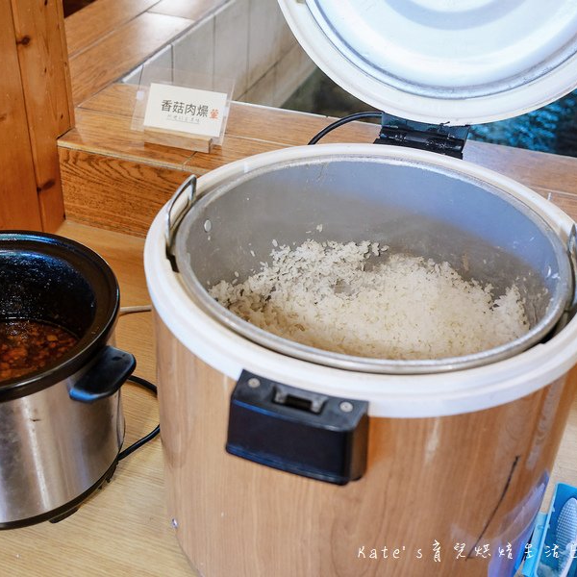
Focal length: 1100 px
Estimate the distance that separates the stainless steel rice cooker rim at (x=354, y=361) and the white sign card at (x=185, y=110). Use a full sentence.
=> The distance of the stainless steel rice cooker rim at (x=354, y=361) from the white sign card at (x=185, y=110) is about 67.3 cm.
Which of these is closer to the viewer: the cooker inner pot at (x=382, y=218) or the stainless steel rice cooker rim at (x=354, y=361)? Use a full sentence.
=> Of the two, the cooker inner pot at (x=382, y=218) and the stainless steel rice cooker rim at (x=354, y=361), the one nearest the camera is the stainless steel rice cooker rim.
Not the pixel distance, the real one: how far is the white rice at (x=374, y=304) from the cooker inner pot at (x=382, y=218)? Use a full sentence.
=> The distance separating the white rice at (x=374, y=304) and the cooker inner pot at (x=382, y=218) is roughly 8.8 cm.
